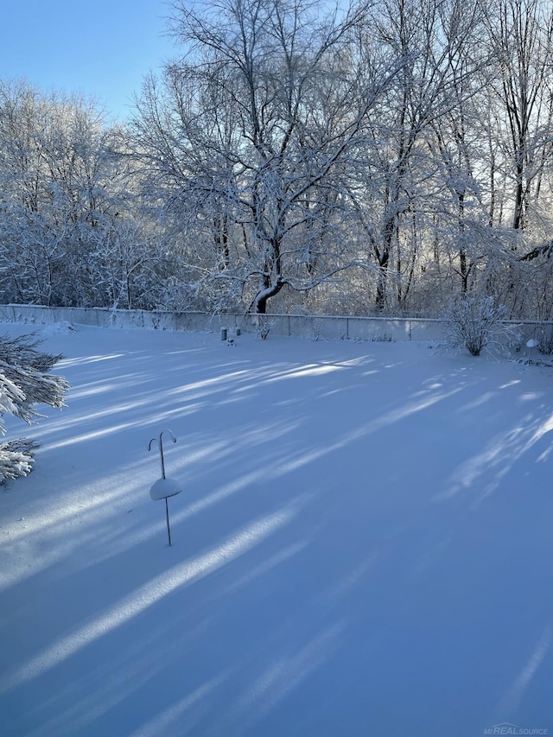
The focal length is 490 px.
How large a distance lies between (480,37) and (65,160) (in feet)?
60.4

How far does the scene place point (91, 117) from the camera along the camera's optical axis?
996 inches

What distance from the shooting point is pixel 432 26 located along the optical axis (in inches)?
636

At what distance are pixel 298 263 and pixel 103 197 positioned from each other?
12.4m

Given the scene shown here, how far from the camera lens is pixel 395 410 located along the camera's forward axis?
22.8 ft

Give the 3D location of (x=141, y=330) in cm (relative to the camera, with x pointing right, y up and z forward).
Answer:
(-452, 127, 1644)

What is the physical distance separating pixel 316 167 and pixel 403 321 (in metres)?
4.98

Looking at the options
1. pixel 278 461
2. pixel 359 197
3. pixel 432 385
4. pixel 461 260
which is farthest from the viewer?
pixel 461 260

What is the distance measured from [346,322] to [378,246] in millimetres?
4270

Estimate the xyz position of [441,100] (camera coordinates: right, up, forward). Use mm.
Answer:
(5048, 8214, 15086)

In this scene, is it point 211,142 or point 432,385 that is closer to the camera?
point 432,385

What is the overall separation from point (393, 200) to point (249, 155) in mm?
4602

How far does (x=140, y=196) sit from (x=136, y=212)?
3.89 metres

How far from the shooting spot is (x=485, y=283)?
51.7ft

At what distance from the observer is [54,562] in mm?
3432

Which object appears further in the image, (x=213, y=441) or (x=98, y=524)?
(x=213, y=441)

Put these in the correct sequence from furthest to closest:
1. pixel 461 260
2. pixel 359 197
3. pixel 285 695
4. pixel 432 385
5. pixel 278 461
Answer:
1. pixel 461 260
2. pixel 359 197
3. pixel 432 385
4. pixel 278 461
5. pixel 285 695

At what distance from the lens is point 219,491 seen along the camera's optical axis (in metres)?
4.48

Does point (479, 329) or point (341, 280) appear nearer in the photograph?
point (479, 329)

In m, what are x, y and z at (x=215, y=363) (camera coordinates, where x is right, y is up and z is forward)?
(-1.33, 0.11, 10.77)

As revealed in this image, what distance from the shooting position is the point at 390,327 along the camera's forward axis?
12922mm

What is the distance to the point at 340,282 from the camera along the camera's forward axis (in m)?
15.7

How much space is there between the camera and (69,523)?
3.95 meters
